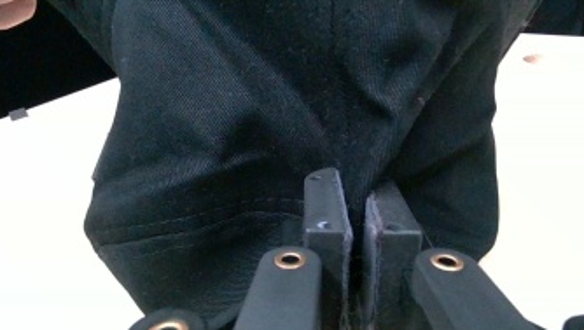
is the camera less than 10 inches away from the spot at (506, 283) yep
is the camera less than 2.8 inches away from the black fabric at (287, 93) nope
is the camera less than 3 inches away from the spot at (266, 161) nope
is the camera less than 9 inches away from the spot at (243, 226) yep
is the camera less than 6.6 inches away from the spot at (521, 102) nope
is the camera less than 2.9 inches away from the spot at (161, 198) nope
